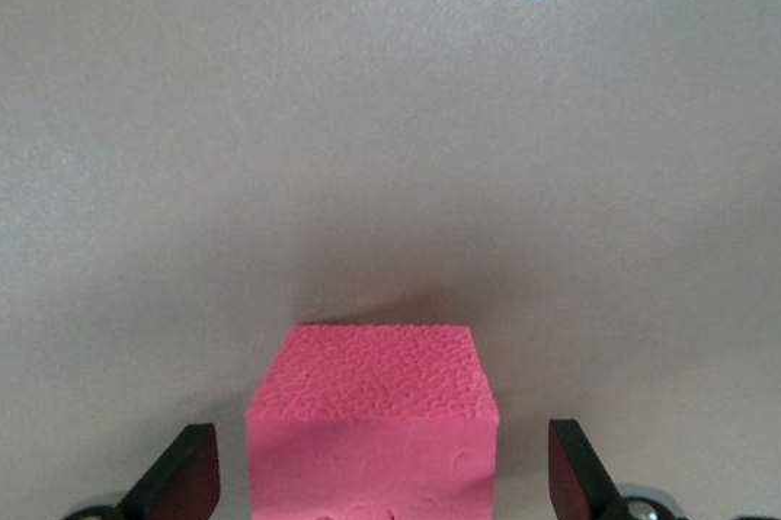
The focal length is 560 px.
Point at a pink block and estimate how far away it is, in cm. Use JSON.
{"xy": [374, 420], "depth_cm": 13.0}
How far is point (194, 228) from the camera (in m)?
0.179
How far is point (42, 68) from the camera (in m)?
0.169
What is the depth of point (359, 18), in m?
0.168
